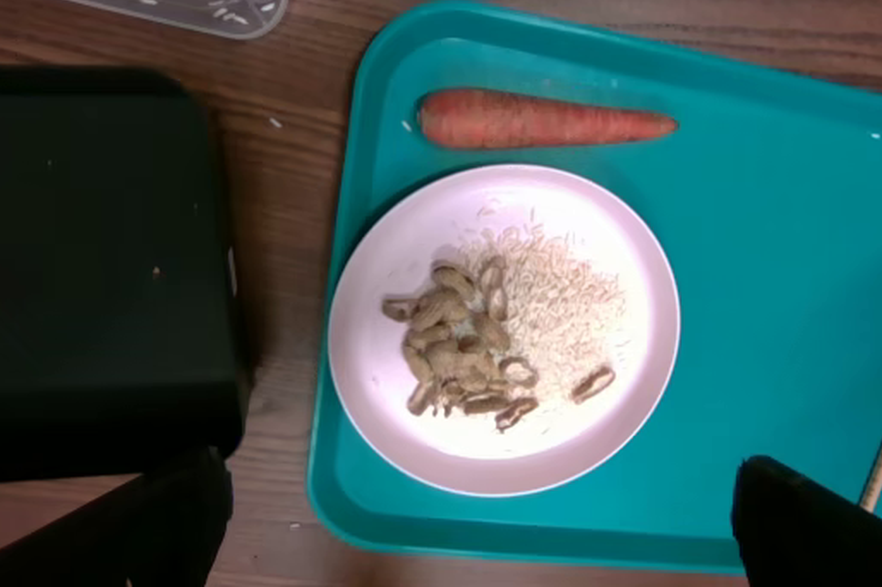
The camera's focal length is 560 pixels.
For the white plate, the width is 7.3 in.
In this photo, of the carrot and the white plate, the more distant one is the white plate.
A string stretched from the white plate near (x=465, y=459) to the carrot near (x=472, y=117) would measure 7.5 in.
